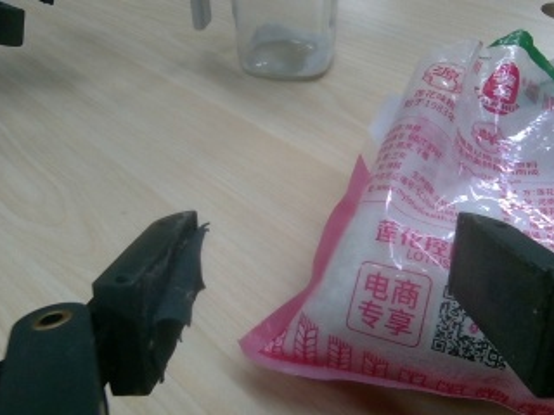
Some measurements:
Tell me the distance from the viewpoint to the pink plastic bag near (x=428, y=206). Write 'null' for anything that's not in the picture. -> Looks like 14.2 cm.
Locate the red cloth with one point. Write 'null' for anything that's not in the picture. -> null
